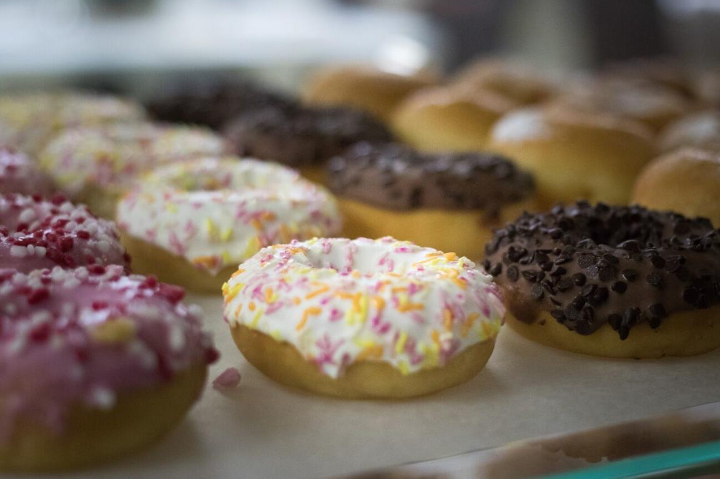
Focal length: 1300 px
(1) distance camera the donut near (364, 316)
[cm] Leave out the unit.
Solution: 38.2
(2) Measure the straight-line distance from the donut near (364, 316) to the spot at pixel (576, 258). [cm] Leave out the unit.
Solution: 8.1
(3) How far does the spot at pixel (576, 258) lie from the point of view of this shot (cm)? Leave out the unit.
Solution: 42.3
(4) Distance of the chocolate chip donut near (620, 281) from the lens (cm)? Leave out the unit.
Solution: 41.3
